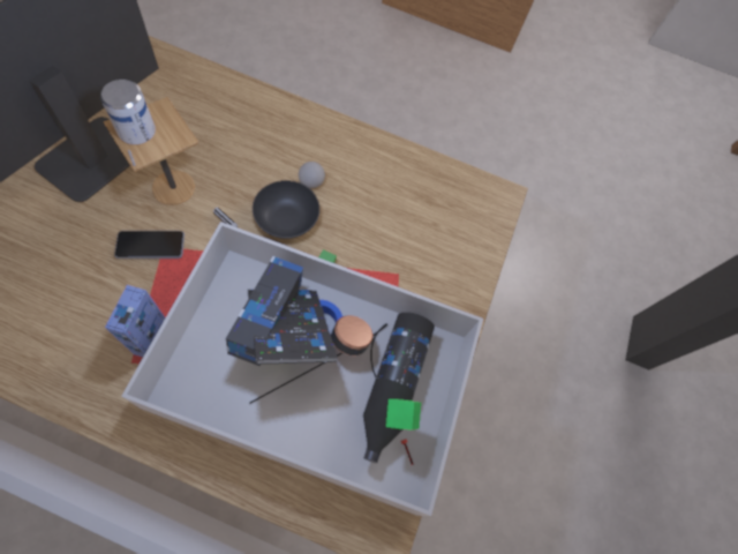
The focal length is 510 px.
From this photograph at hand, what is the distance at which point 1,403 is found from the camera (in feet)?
5.26

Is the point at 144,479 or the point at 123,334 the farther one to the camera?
the point at 144,479

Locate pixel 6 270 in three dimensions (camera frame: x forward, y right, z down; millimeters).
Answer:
(1126, -801, -14)

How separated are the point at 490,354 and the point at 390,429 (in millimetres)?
948

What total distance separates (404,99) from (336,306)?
1501 millimetres

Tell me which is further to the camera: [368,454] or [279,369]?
[279,369]

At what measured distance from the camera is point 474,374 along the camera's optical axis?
1.82 meters

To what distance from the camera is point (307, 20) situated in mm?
2467

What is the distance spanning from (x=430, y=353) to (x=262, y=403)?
385 mm

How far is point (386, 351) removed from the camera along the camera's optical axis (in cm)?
108.2

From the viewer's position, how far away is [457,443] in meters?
1.72

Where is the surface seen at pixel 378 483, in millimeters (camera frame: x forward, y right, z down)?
(1030, 20, 416)

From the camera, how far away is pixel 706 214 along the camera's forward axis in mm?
2252

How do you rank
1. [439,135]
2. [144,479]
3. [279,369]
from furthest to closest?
[439,135]
[144,479]
[279,369]

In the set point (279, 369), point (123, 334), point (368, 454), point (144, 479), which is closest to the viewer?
point (123, 334)

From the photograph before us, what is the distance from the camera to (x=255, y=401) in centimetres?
106.6

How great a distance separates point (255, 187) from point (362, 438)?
664mm

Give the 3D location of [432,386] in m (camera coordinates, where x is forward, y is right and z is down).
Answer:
(1.126, 0.141, 0.241)

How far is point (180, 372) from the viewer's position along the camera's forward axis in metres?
1.08

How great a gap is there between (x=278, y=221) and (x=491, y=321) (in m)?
1.00

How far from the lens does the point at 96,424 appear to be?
101.8cm

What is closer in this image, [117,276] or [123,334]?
[123,334]

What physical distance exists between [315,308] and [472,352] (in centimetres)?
33.9
